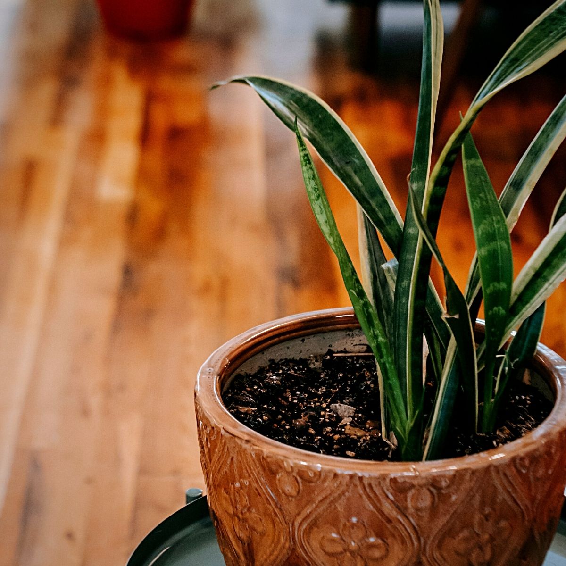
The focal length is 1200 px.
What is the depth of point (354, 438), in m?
0.778
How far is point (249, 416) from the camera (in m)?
0.792
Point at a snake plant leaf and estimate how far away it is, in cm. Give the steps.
Position in the image: (356, 294)
Edges: (295, 128), (405, 438)
Span in pixels = √((405 − 295)² + (438 − 128)²) = 329 px
Real span ≈ 20.0 cm
Distance from the camera = focal length × real span ÷ span in pixels = 1200 × 20.0 ÷ 329 = 72.9 cm
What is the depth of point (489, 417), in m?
0.780
